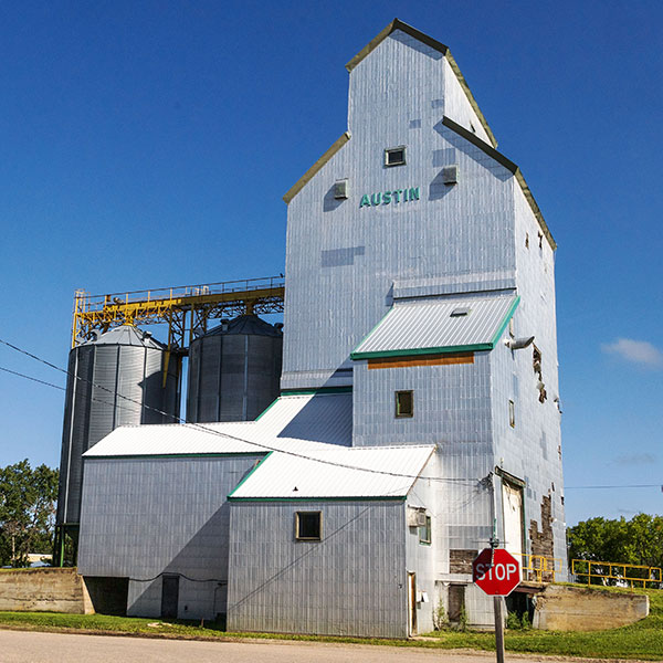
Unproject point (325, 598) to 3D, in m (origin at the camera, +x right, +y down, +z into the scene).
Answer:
(-0.23, 10.06, 32.62)

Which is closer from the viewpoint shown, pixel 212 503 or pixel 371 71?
pixel 212 503

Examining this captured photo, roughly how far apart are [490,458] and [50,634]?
18.6m

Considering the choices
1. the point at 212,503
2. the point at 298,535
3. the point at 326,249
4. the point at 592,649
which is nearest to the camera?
the point at 592,649

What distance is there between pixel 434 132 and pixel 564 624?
1009 inches

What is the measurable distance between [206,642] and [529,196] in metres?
29.5

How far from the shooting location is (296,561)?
33.5 metres

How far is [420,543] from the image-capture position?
34.2 m

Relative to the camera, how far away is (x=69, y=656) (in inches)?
934

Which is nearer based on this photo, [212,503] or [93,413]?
[212,503]

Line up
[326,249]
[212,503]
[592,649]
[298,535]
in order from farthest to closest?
[326,249] → [212,503] → [298,535] → [592,649]

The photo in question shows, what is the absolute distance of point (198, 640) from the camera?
1233 inches

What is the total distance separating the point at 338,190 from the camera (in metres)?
48.0

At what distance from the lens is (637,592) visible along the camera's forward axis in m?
37.5

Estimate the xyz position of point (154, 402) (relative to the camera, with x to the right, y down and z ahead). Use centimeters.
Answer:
(-1164, 468, 5678)

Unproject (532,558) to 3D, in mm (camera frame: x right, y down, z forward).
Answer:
(9415, 10660, 40625)

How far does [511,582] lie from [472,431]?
21.7 meters

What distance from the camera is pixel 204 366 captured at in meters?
54.4

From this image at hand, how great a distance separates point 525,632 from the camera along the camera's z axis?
3403 cm

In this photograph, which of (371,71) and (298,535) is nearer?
(298,535)

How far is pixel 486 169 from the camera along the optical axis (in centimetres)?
4506

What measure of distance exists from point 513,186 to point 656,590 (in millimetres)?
21013

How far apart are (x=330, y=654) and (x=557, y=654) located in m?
7.05
